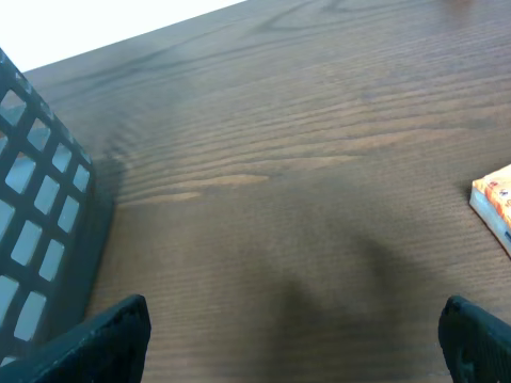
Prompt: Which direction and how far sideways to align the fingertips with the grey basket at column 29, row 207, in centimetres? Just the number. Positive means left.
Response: 16.0

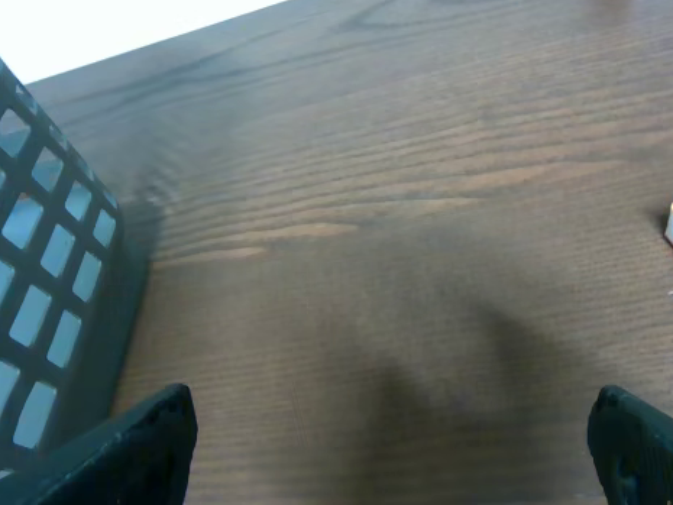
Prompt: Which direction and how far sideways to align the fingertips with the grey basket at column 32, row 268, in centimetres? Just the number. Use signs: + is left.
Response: 16.0

